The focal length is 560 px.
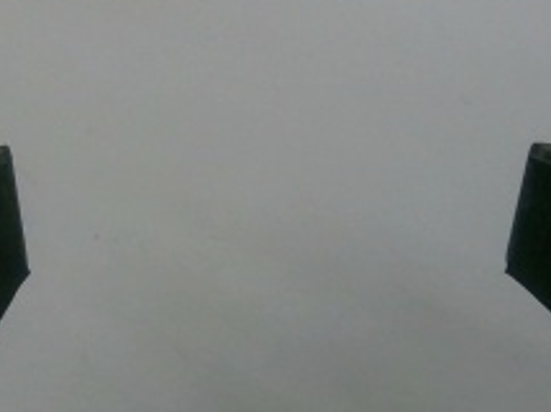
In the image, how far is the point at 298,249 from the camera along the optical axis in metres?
0.193

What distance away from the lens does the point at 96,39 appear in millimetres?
281

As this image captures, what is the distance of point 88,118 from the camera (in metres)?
0.236

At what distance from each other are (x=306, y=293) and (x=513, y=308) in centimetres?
6.4

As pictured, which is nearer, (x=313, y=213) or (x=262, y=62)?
(x=313, y=213)

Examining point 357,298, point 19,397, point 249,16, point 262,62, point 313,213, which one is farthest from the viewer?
point 249,16

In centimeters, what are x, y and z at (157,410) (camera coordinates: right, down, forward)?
(-3.2, 5.6, 15.1)

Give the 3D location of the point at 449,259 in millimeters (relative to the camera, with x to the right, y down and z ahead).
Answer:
(58, 18, 193)

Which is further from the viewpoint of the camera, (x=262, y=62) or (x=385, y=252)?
(x=262, y=62)

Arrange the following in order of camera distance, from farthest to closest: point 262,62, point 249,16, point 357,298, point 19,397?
point 249,16, point 262,62, point 357,298, point 19,397

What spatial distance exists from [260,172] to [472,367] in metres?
0.100

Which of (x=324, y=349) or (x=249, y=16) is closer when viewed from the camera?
(x=324, y=349)

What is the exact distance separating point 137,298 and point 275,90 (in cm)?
12.3

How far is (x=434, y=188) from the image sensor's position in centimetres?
21.7

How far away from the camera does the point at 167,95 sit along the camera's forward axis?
25.0cm

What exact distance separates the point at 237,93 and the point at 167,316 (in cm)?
12.0

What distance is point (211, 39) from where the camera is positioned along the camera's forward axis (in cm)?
28.6

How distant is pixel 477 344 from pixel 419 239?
0.041 m

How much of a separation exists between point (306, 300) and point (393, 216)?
50 millimetres

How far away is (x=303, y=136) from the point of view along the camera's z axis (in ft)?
0.770

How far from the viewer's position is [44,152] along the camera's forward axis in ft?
0.722

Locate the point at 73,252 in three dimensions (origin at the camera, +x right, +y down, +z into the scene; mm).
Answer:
(-70, 16, 187)

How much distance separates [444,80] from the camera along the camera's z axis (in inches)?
10.55
